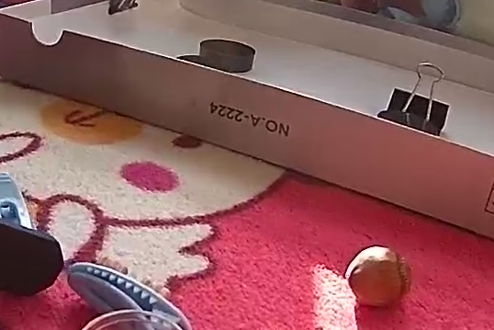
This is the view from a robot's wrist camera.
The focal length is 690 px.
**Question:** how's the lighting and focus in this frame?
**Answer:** There's a bright patch of light on the rug, and the image is a bit soft.

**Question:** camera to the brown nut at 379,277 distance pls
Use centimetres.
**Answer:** 21.3

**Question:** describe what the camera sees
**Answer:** A round brown nut-like object sits on a pink rug with a cartoon design, next to a shallow box holding a dark round item and a black binder clip.

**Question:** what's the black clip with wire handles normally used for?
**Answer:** Holding sheets of paper together

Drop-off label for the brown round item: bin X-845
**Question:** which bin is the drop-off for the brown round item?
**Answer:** The drop-off is bin X-845.

